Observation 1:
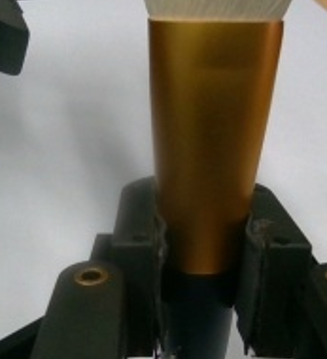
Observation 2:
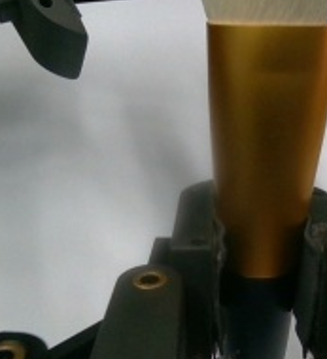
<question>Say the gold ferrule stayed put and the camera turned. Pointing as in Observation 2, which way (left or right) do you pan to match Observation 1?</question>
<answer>Right</answer>
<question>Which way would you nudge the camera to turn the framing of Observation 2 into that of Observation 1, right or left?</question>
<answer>Right</answer>
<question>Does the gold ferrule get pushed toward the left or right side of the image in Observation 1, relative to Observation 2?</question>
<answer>Left</answer>
